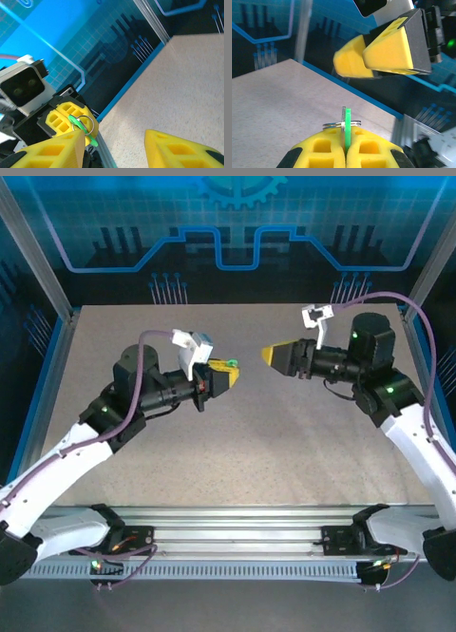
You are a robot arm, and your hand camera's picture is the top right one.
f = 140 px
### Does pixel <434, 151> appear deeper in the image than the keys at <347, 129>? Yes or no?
Yes.

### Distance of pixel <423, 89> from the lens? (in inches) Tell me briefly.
Pixel <423, 89> sits 25 inches from the camera.

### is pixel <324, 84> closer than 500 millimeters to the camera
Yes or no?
No.

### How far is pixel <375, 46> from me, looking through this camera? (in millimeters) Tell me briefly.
The camera sees pixel <375, 46> at a depth of 108 millimeters.

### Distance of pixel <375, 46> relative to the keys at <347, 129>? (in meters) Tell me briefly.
The direct distance between the keys at <347, 129> and pixel <375, 46> works out to 0.07 meters.

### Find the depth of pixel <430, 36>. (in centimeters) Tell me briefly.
The range from the camera to pixel <430, 36> is 14 centimeters.

